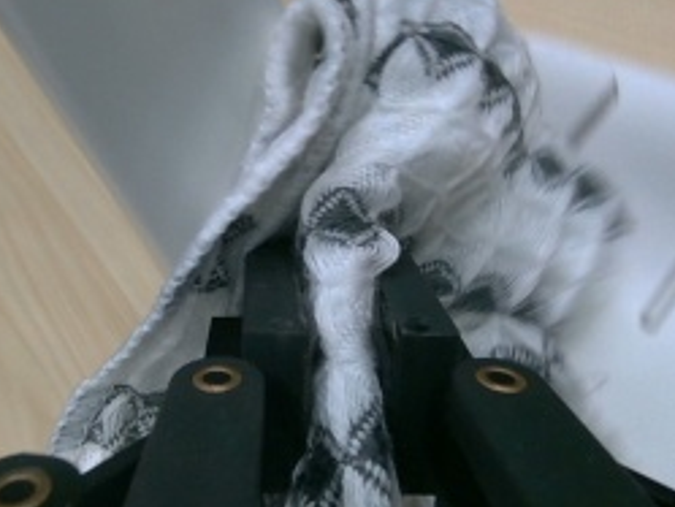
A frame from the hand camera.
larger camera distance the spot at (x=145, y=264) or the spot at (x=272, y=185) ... the spot at (x=145, y=264)
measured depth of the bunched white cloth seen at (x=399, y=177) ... 8.9 cm
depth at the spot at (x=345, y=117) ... 9.2 cm
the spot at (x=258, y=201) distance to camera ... 9.0 cm
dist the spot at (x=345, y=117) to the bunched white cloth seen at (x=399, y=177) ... 1.3 cm
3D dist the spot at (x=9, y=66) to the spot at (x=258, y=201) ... 26.2 cm
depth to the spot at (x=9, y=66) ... 28.2 cm
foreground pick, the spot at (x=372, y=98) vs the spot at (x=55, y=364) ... the spot at (x=372, y=98)
